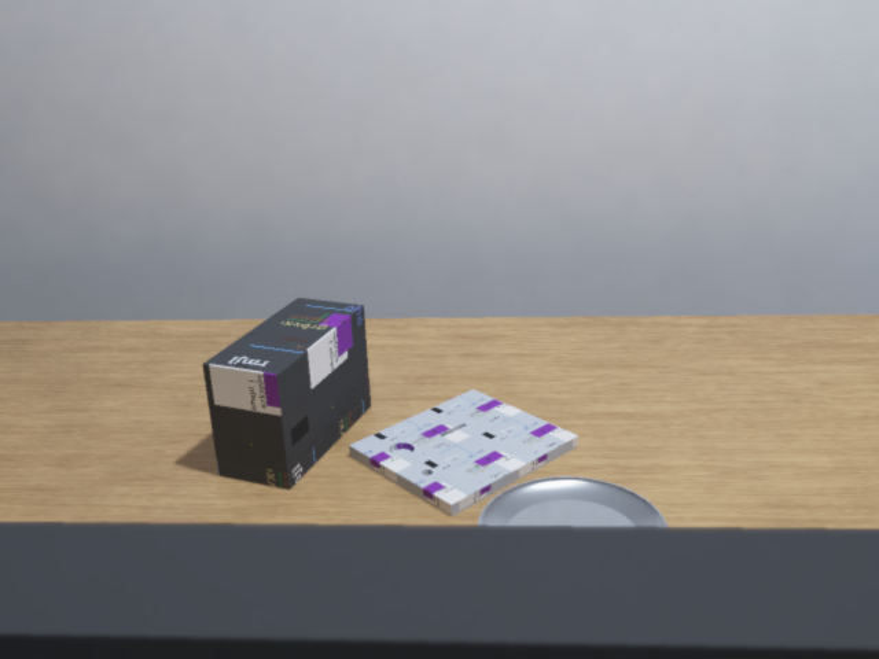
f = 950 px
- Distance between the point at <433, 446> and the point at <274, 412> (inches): 5
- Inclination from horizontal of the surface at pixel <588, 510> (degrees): 0
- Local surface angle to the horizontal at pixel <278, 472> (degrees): 90
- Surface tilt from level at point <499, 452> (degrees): 0
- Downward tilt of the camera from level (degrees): 23
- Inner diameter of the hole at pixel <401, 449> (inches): 1
